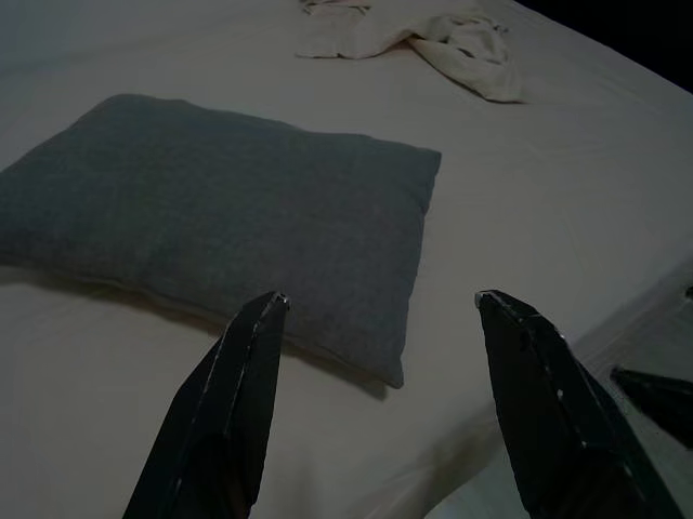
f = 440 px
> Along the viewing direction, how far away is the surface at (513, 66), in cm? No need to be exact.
Roughly 78 cm.
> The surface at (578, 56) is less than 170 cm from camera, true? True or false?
True.
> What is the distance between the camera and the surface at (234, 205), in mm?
I'd estimate 367 mm.
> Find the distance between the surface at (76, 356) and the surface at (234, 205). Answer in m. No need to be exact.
Looks like 0.21 m.
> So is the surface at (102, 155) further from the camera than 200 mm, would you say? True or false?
True.
